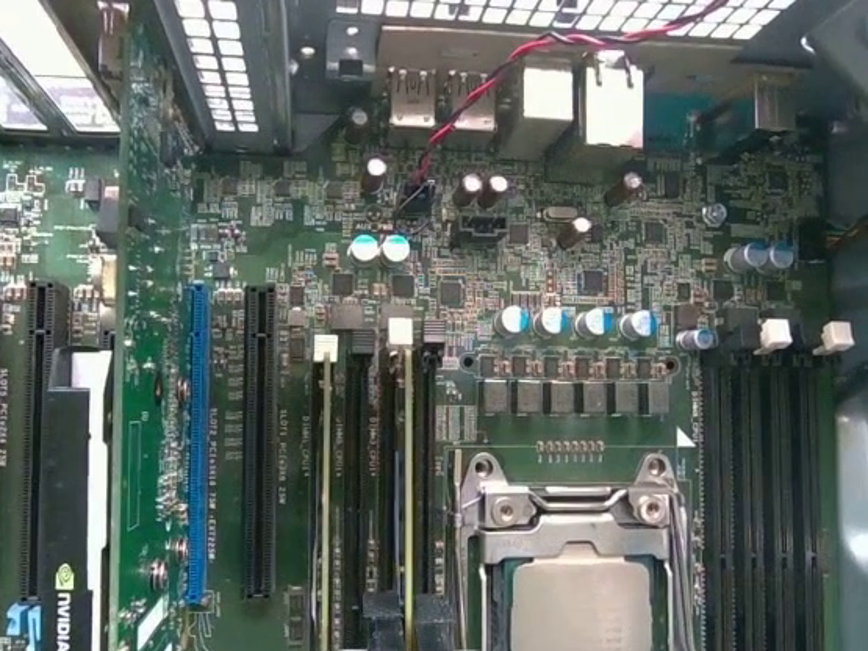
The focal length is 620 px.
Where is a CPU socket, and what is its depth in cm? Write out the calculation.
Position in the image: (579, 612)
Edge pixels: (458, 577), (690, 579)
Size in pixels = sqrt((690 - 458)**2 + (579 - 577)**2) = 232 px
True size ~ 7.3 cm
Depth = focal length * true size / size in pixels = 620 * 7.3 / 232 = 19.5 cm
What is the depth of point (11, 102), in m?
0.16
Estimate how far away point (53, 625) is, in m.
0.11
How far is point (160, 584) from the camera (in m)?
0.14
